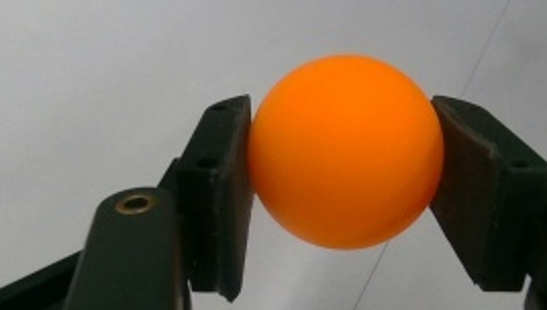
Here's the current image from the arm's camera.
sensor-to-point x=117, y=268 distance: 6.3 centimeters
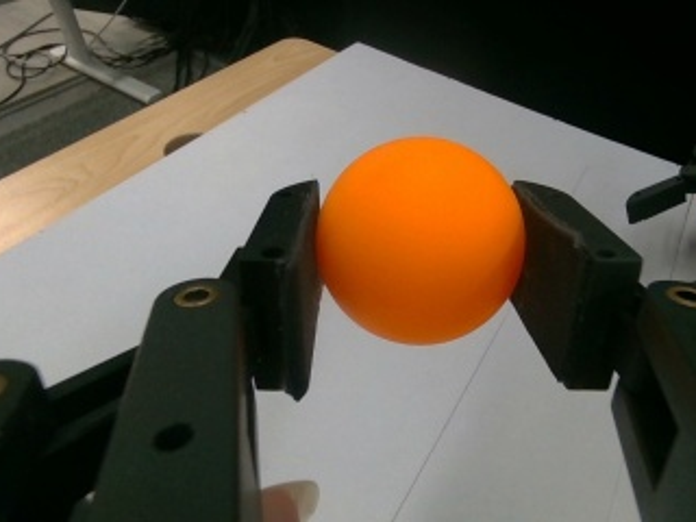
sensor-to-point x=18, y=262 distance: 32.7 centimeters
